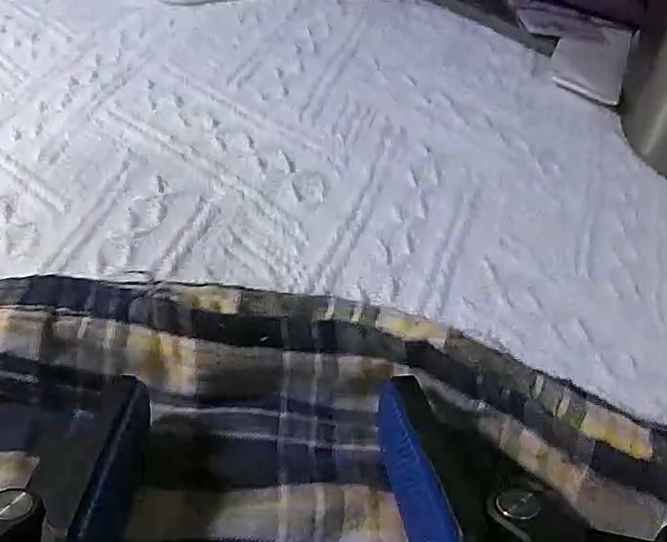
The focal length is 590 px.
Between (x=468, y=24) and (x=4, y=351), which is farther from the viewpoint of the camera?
(x=468, y=24)

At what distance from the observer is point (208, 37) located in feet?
0.78

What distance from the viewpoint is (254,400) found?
12.0 centimetres

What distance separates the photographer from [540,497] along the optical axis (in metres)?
0.08

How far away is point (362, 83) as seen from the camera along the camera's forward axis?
8.90 inches

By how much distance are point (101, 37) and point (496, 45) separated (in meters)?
0.18

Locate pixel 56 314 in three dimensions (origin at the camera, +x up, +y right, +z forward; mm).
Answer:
(-10, -60, 120)

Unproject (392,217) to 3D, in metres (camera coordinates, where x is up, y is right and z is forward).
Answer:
(0.016, 0.018, 0.184)

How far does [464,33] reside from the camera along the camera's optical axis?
0.26 meters

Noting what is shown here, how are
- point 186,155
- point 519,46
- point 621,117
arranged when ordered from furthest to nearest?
point 519,46 > point 621,117 > point 186,155

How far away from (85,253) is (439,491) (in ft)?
0.40

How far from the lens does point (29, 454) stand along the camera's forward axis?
0.10m

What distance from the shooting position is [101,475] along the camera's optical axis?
0.260 ft

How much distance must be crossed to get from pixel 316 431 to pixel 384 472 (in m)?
0.02

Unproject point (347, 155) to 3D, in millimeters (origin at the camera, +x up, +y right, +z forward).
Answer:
(39, 5, 198)

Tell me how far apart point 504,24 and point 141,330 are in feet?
0.76

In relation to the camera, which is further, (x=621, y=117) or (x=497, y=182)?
(x=621, y=117)

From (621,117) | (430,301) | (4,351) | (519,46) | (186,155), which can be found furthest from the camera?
(519,46)

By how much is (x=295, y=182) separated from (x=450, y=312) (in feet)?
0.21

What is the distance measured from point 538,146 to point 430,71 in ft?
0.18

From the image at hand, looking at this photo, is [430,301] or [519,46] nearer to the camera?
[430,301]

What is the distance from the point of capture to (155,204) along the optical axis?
17.5 cm

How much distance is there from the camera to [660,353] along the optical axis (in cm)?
16.5
